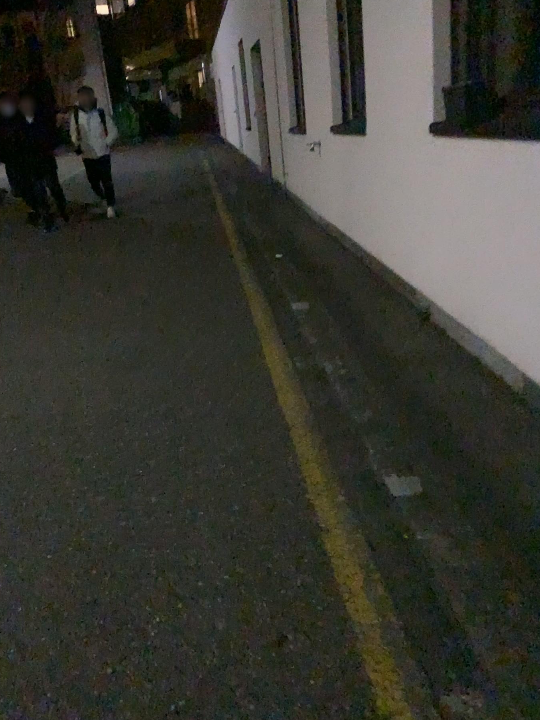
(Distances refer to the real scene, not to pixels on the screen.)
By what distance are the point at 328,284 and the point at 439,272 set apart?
3.90 ft

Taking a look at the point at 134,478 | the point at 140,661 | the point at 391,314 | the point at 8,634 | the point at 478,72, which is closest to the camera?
the point at 140,661

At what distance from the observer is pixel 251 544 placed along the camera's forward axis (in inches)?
82.9

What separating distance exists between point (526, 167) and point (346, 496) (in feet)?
4.80

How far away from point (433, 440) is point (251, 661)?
119 centimetres

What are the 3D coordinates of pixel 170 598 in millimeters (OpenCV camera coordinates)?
(-296, 707, 1900)

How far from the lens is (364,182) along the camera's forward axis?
16.1ft

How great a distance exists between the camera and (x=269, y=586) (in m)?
1.92

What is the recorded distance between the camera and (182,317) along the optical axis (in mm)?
4328

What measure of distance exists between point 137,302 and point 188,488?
2514 mm

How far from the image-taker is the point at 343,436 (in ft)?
8.81

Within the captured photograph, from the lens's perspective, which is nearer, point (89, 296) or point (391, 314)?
point (391, 314)

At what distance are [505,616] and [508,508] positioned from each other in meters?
0.45

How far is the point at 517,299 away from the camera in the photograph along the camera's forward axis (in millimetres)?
2720

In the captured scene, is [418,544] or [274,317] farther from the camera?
[274,317]

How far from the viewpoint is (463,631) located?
66.2 inches

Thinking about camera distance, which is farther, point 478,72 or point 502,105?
point 478,72

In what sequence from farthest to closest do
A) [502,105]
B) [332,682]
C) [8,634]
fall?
[502,105], [8,634], [332,682]

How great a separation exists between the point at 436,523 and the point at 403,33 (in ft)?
9.65

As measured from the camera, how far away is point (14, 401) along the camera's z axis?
3280 millimetres

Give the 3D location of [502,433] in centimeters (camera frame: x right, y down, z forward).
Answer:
(90, 29, 248)

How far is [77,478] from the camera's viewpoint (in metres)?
2.54

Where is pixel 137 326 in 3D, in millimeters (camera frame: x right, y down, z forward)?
(-884, -225, 4227)
